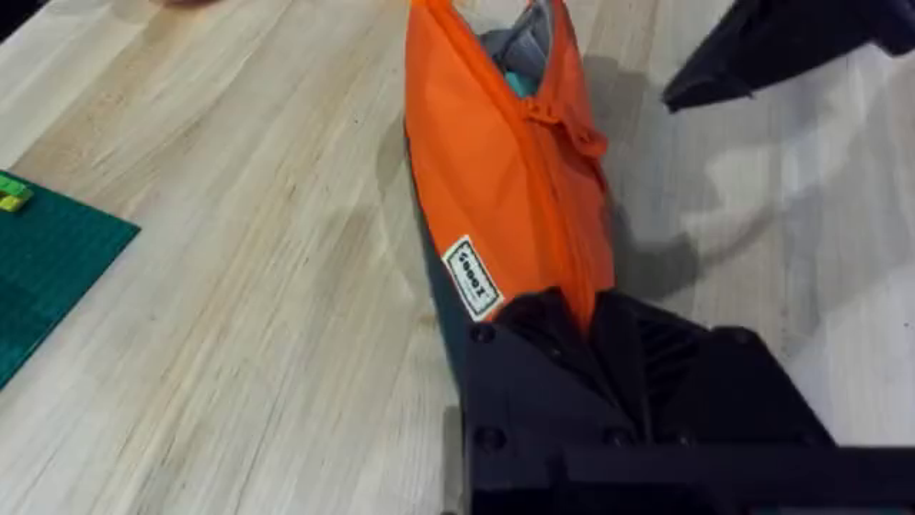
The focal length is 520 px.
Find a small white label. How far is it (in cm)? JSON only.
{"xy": [481, 295], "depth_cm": 22.5}
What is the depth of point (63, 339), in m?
0.27
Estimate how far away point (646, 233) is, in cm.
30.1
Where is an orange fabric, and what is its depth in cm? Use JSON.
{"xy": [506, 150], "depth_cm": 21.5}
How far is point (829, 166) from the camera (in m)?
0.33
